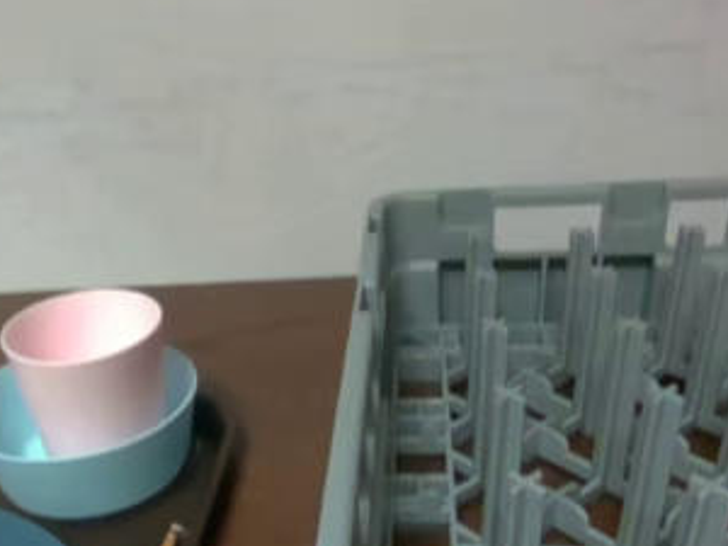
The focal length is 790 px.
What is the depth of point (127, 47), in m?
0.547
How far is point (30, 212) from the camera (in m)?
0.615
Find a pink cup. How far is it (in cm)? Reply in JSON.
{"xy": [71, 377], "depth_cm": 34.2}
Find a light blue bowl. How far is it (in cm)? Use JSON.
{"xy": [76, 486], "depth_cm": 36.1}
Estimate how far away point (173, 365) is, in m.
0.403
